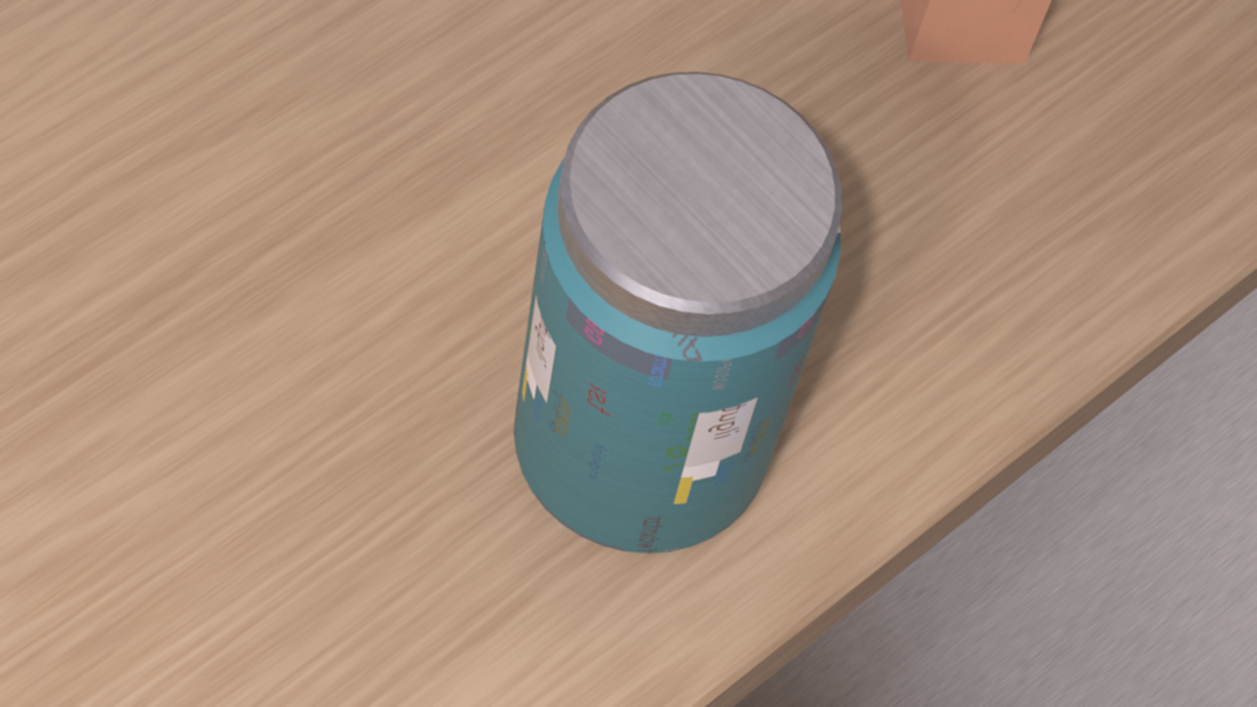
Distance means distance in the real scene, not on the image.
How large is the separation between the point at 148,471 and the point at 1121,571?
3.253 ft

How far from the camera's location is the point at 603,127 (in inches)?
23.84

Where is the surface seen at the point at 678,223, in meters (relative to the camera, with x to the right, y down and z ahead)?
(0.012, -0.030, 0.595)

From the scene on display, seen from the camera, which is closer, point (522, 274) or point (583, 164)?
point (583, 164)

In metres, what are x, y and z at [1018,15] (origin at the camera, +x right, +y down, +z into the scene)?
(0.119, -0.103, 0.777)

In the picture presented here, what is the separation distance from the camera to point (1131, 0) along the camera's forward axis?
816 millimetres

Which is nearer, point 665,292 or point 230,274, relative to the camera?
point 665,292

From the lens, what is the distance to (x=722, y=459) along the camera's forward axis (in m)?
0.656

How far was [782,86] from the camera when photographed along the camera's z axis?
0.787 meters

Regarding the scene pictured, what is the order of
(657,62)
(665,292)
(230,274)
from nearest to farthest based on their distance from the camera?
(665,292)
(230,274)
(657,62)

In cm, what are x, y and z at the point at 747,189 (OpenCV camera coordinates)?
(2.8, -3.9, 60.2)

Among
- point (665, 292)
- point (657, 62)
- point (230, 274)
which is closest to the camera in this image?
point (665, 292)

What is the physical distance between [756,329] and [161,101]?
0.243 meters

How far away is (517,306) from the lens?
2.431 feet

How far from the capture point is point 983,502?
0.752m

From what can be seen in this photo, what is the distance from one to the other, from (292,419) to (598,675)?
114mm

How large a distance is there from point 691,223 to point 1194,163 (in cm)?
25.3

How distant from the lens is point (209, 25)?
776mm

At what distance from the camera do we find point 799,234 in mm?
597

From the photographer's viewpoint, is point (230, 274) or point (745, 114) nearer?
point (745, 114)

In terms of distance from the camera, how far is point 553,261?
609 mm

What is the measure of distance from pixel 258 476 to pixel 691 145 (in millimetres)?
177

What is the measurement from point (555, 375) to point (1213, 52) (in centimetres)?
28.3
